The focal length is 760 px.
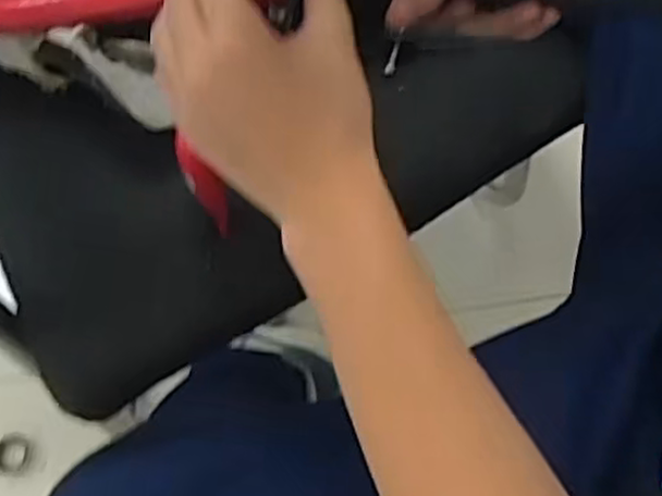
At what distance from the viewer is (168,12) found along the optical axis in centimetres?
34.1

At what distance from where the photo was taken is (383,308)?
1.112 ft

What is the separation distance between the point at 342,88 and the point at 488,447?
0.161 m

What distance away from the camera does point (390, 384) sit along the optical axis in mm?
334

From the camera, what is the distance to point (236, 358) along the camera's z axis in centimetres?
54.1

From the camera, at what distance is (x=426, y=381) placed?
334mm

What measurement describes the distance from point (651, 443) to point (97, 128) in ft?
1.430

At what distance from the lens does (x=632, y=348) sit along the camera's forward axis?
19.65 inches

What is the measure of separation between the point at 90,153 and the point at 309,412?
24.9 cm

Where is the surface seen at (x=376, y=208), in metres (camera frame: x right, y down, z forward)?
(0.020, -0.019, 0.339)

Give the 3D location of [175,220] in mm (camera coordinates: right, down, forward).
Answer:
(-112, -22, 555)

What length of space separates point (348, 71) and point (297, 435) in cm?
26.9

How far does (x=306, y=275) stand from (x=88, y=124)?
0.320 m

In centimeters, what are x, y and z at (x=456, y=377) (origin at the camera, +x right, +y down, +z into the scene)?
(5.3, 5.3, 33.4)

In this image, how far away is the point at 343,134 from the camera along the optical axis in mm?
334

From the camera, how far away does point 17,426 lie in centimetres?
97.0

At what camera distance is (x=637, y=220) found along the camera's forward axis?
544mm
